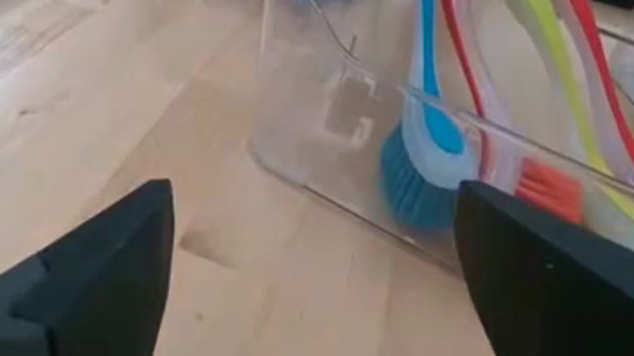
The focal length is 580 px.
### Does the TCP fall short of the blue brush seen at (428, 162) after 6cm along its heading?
Yes.

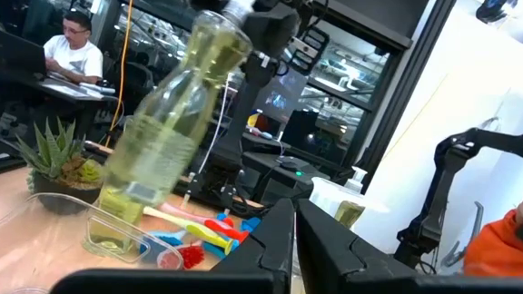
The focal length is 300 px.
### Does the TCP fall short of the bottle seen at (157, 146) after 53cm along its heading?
No.

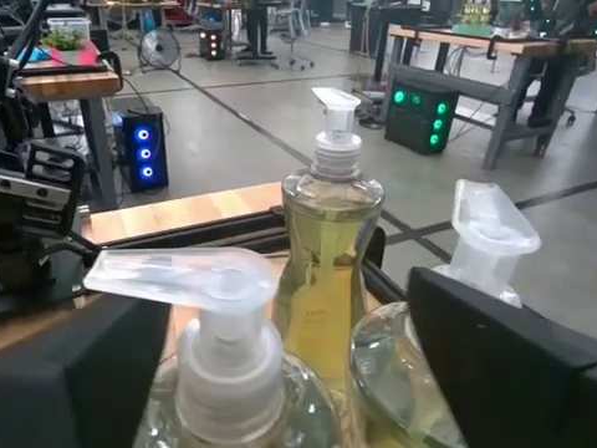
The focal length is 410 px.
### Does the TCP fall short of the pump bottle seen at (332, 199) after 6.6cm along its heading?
Yes.

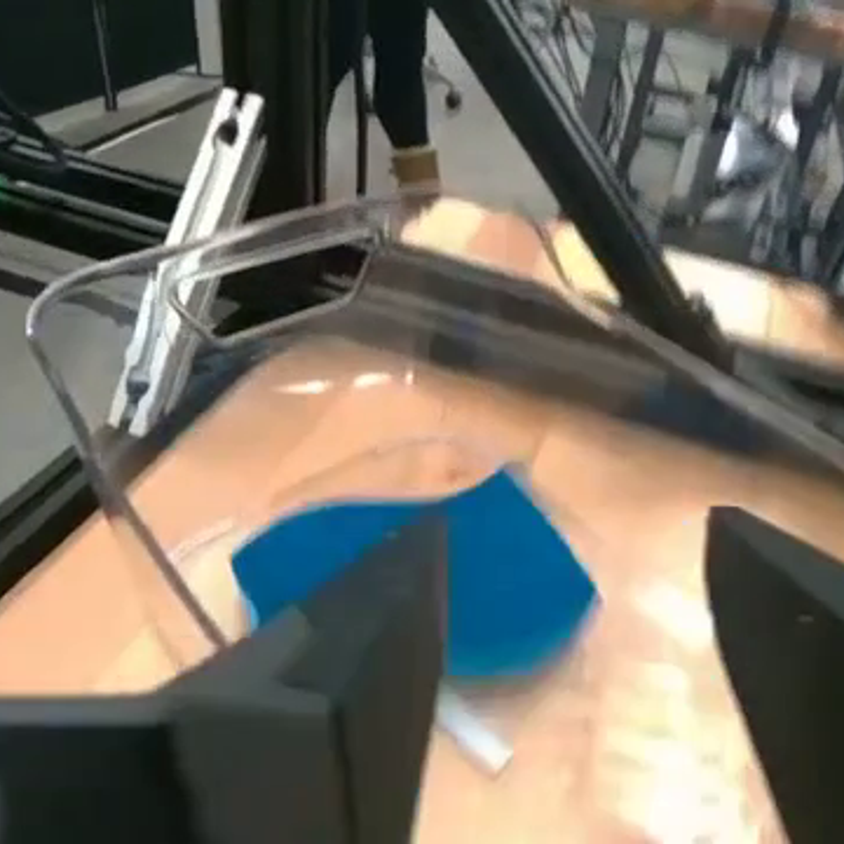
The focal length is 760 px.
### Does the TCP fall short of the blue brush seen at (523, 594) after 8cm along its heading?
Yes.

